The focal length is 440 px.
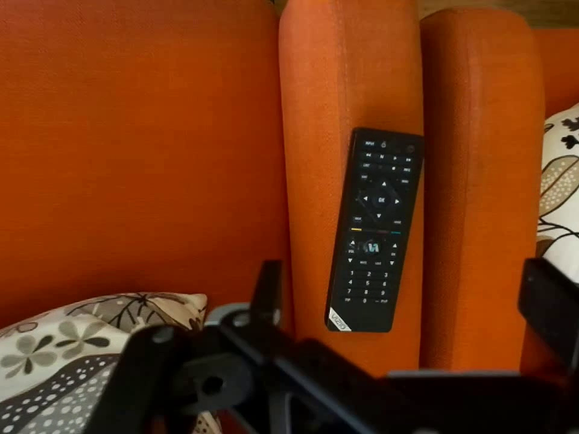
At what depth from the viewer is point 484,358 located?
1.358ft

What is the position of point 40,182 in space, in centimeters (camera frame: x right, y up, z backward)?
(-26.5, 3.7, -49.4)

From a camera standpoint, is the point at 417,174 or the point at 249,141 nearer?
the point at 417,174

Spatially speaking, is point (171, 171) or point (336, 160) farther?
point (171, 171)

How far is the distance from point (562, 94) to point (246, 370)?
0.630m

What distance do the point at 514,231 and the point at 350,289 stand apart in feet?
0.535

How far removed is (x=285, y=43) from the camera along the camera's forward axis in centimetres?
46.6

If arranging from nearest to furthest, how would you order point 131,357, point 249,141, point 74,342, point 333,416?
point 333,416 → point 131,357 → point 74,342 → point 249,141

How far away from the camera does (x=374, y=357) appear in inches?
15.61

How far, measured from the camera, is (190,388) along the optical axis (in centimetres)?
11.1

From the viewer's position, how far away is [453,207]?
390 mm

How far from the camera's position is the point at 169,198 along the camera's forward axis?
0.527 metres

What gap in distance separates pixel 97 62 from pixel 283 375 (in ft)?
1.564

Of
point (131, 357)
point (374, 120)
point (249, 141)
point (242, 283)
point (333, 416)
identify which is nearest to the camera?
point (333, 416)

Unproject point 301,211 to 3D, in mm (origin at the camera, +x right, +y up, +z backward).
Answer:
(13, 6, -475)

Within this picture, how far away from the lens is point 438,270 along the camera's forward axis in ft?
1.369

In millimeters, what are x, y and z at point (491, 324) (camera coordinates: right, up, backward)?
(191, -102, -405)

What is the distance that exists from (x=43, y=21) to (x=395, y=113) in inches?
14.45

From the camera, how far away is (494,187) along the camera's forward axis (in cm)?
37.0

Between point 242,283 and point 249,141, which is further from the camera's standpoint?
point 242,283

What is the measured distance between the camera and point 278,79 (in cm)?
52.5

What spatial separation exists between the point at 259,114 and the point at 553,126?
0.344 metres

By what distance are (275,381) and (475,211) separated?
1.090 feet
